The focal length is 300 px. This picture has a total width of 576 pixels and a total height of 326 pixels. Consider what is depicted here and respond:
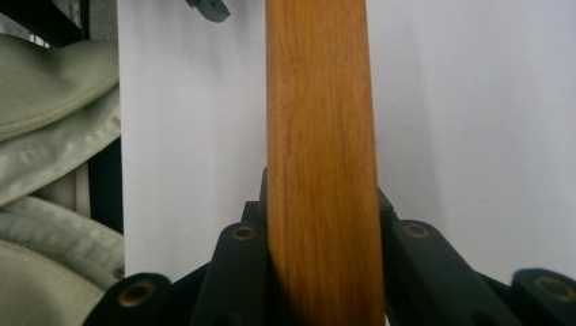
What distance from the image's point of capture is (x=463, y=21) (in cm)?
21.3

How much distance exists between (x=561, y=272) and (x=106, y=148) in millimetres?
380

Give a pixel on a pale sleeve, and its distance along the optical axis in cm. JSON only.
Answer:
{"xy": [46, 136], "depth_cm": 28.1}

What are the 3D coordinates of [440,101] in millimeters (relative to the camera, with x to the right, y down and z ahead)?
(110, -44, 211)

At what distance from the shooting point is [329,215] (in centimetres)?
6.8

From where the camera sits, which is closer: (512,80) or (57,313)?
(512,80)

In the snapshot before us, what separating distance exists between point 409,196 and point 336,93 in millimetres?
162

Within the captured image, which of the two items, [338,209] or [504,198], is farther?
[504,198]

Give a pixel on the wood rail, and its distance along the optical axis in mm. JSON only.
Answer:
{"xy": [319, 136], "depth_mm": 70}

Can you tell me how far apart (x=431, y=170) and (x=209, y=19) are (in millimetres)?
185

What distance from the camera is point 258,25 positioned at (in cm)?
23.6

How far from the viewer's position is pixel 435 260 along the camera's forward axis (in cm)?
6.4

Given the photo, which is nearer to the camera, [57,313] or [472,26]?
[472,26]

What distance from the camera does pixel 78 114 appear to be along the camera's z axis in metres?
0.30

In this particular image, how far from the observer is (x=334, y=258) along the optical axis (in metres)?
0.07

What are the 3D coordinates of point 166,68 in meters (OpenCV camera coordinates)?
(-0.101, -0.078, 0.245)

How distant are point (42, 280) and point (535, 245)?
0.38 metres

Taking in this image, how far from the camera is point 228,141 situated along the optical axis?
233mm

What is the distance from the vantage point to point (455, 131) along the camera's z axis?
20.8cm
